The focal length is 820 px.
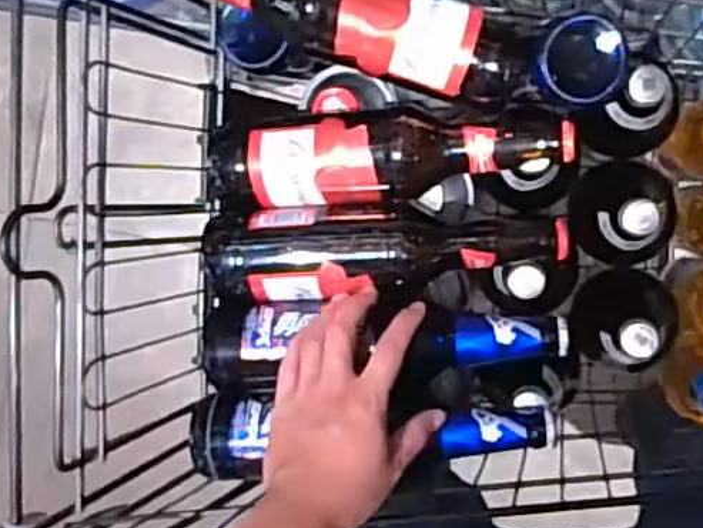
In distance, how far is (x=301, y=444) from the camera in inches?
20.53

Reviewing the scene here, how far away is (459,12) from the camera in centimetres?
54.8

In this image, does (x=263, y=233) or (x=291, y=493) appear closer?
(x=291, y=493)

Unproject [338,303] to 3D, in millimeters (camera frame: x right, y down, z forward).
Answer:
(-9, 28, 579)

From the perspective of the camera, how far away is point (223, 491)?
610mm

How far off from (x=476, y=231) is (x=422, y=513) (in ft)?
0.70

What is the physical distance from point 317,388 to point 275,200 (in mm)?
145

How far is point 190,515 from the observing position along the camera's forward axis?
567 mm

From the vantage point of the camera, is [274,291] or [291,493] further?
[274,291]

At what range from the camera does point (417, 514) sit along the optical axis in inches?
22.64

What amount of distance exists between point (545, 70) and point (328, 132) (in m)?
0.15

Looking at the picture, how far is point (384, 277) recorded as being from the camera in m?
0.58

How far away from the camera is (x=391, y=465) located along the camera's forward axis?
529 millimetres

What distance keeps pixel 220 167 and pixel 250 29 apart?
0.11 metres

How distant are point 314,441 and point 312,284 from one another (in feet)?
0.40

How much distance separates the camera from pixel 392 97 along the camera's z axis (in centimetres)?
66.0

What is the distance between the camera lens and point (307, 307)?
0.61 metres

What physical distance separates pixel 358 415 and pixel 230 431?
12.3 cm

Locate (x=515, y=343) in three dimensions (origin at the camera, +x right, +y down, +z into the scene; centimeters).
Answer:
(11.6, 5.5, 57.1)

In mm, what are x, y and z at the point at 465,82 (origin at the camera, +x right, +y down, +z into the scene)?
(79, -125, 556)
